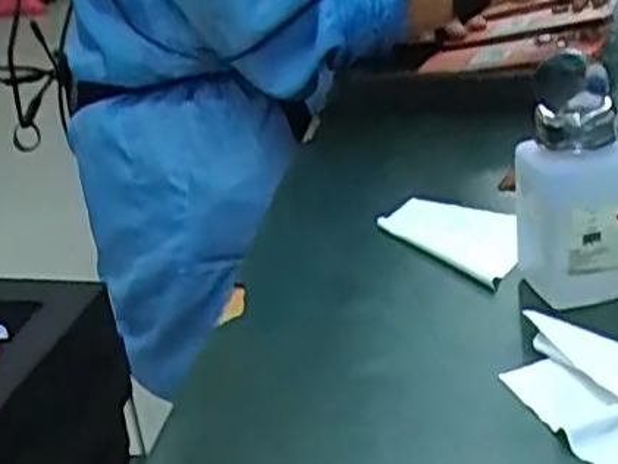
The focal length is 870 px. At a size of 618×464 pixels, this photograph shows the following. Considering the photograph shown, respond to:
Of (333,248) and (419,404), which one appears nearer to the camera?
(419,404)

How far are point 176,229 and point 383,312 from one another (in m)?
0.494

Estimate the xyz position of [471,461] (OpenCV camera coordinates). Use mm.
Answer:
(70, 99, 373)

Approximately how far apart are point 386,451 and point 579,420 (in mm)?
83

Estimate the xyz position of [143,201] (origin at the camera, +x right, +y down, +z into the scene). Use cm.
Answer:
(-17.7, -3.2, 94.0)

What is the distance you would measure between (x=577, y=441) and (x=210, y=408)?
6.56 inches

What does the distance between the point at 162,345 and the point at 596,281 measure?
0.673 meters

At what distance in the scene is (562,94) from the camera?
0.424 m

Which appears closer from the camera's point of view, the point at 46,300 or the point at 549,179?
the point at 46,300

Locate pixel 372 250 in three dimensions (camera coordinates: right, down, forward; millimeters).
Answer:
(39, 11, 543)

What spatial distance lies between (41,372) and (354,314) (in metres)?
0.196

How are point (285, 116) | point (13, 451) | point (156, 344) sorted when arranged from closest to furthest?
point (13, 451), point (285, 116), point (156, 344)

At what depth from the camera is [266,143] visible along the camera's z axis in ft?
2.877

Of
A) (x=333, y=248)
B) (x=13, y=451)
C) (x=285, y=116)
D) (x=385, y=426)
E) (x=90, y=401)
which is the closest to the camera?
(x=13, y=451)

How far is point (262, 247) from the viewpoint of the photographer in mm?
534

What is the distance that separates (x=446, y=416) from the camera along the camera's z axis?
0.405m

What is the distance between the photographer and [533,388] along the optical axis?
0.399 m

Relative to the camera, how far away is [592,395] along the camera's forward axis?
37.9 cm

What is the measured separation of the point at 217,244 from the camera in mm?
912

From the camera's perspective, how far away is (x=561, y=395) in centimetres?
38.5

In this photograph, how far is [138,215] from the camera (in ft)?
3.205

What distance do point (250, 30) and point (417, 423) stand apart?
1.399ft

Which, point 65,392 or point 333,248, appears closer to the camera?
point 65,392
